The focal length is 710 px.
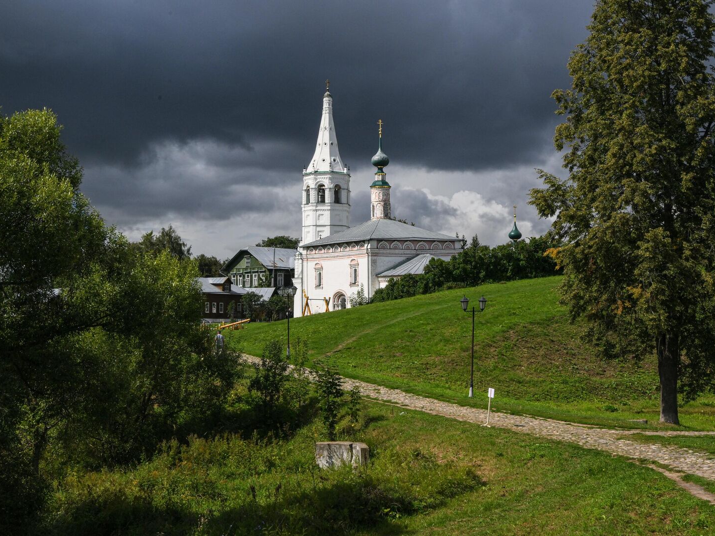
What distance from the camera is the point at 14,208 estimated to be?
44.0ft

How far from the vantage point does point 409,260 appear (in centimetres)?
6645

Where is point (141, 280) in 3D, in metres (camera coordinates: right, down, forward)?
(-5.13, 0.30, 17.13)

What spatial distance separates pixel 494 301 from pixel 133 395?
24.5m

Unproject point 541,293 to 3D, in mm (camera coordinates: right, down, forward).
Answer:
(10656, 1452, 40986)

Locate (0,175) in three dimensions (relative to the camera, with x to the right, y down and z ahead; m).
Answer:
(-6.59, -1.70, 13.39)

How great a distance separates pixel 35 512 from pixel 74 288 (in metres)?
4.51

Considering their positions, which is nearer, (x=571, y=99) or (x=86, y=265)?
(x=86, y=265)

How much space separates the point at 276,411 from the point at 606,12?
50.1 ft

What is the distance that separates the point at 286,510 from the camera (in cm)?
1400

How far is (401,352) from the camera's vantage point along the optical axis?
32704mm

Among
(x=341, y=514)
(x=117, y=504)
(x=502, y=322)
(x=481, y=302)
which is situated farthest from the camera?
(x=502, y=322)

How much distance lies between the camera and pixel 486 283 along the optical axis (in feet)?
180

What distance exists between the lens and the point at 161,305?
58.5 ft

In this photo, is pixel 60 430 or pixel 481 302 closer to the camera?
pixel 60 430

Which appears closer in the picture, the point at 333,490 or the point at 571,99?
the point at 333,490

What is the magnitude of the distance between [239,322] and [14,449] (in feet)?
127

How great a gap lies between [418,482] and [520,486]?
2137mm

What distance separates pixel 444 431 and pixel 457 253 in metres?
43.1

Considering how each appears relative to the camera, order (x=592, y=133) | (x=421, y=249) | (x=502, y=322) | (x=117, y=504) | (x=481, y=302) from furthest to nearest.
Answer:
(x=421, y=249)
(x=502, y=322)
(x=481, y=302)
(x=592, y=133)
(x=117, y=504)

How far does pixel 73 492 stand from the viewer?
17.6m

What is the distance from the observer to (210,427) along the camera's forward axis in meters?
22.8

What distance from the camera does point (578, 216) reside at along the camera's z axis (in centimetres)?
1896
